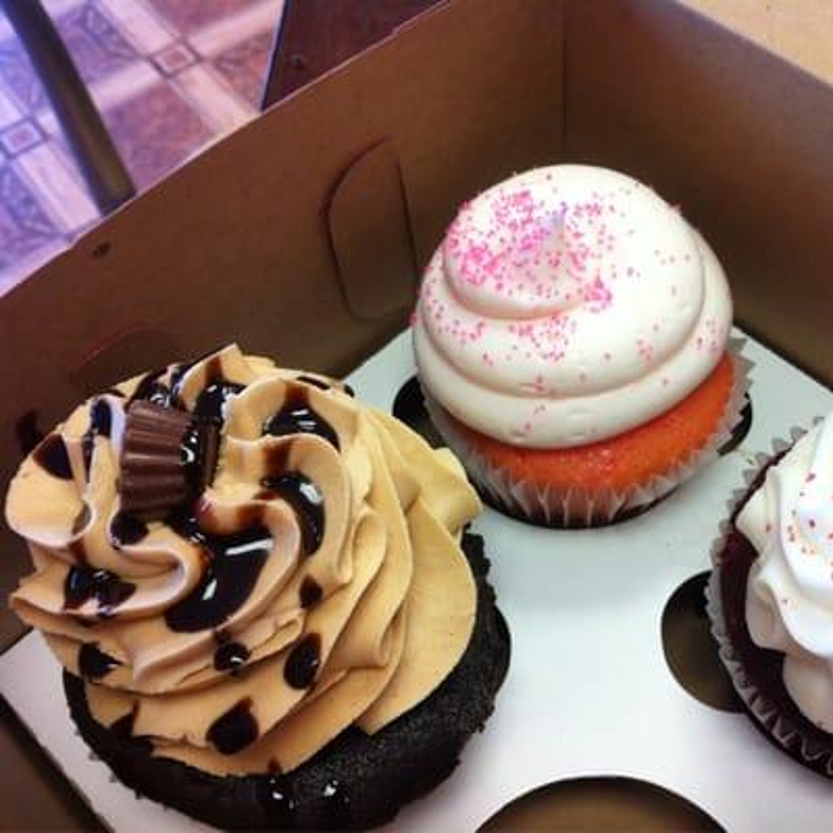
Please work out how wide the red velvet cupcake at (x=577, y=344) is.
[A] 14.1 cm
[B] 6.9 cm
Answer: B
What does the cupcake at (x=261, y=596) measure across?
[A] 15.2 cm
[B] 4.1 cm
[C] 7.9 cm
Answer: C
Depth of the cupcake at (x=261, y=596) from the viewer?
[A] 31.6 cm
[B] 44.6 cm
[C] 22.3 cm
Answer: A
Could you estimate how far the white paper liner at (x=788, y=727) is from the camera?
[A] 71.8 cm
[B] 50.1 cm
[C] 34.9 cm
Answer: C
